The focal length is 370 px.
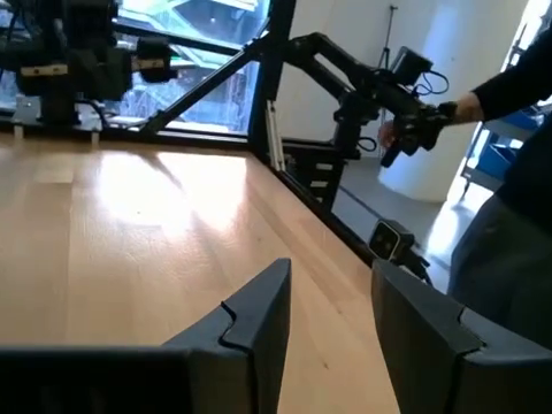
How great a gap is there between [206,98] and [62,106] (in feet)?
0.88

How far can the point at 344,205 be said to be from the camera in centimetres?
309.2

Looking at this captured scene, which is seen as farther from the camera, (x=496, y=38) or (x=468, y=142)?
(x=468, y=142)

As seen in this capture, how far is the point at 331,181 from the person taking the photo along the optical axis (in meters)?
0.92

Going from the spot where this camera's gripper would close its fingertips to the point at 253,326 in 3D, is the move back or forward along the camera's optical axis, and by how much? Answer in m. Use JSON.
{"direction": "back", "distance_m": 0.042}

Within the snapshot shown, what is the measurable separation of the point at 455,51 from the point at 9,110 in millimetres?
3343

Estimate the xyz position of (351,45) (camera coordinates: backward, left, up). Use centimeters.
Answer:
(-360.4, -74.0, 157.8)

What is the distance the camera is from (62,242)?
38.6 centimetres

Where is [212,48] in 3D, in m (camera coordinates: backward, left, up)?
(-3.482, 0.585, 1.463)

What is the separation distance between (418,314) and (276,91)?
2.428 ft

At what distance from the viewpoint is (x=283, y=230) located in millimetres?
512

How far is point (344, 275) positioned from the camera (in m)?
0.44

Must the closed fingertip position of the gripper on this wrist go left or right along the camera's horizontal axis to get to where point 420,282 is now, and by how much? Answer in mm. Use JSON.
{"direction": "right", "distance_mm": 18}

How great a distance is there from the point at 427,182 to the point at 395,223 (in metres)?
3.30

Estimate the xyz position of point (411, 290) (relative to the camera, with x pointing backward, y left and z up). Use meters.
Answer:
(-0.081, -0.030, -0.019)

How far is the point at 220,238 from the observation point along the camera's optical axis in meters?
0.46

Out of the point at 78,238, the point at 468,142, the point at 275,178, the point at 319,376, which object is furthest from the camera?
the point at 468,142

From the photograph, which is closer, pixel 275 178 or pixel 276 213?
pixel 276 213

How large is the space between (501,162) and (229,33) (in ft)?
9.76

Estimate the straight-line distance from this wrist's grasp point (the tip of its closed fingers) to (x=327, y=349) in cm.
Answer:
24.2

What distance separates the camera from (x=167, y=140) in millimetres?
725

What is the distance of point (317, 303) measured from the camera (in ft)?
1.25

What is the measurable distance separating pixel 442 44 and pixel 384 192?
4.584 ft

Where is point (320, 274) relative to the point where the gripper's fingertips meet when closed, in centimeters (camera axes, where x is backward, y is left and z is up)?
(-32.2, -3.6, -5.8)

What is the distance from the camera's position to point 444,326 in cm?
6.5

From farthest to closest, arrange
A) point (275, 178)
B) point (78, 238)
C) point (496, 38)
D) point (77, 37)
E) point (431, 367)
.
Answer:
point (496, 38) > point (275, 178) > point (77, 37) > point (78, 238) > point (431, 367)
